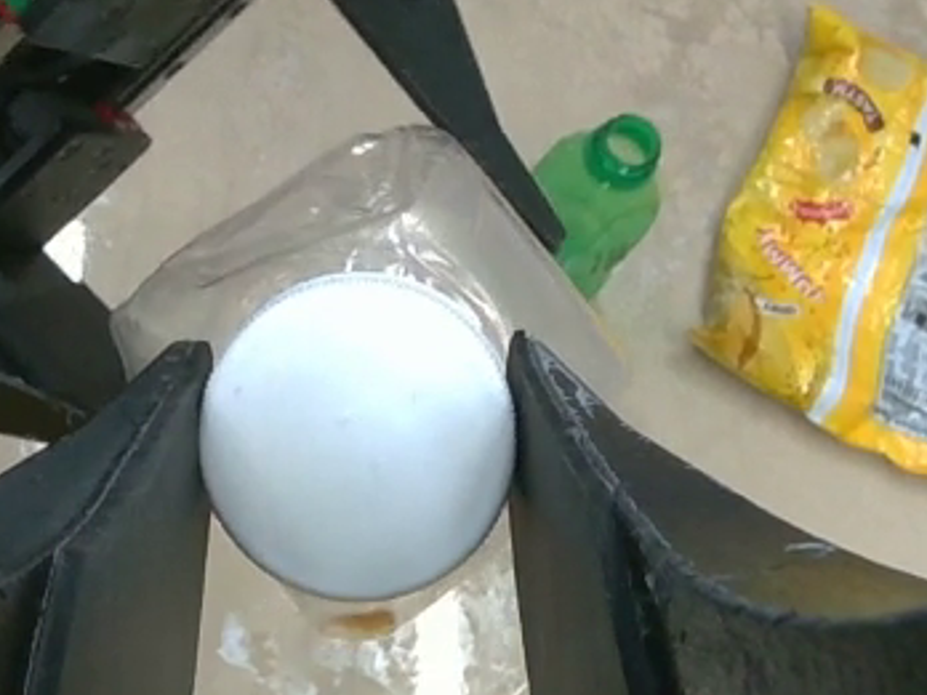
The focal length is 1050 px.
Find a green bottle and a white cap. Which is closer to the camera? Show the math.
Green bottle: pixel (598, 177), depth ≈ 44.7 cm
White cap: pixel (360, 432), depth ≈ 12.7 cm
Comparison: 12.7 < 44.7
Closer: white cap
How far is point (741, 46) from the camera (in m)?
0.64
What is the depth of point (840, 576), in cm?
6.6
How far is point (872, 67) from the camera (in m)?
0.59
